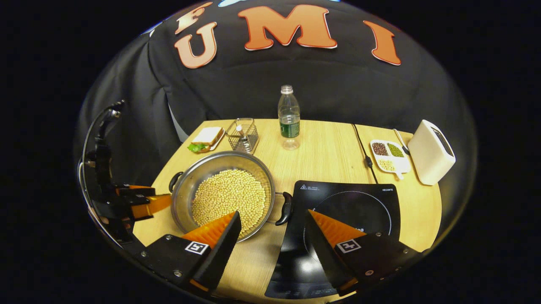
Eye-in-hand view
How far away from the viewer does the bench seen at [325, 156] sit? around 40.3 centimetres
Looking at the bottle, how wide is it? around 5.8 centimetres
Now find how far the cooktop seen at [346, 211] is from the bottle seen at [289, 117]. around 30.4 centimetres
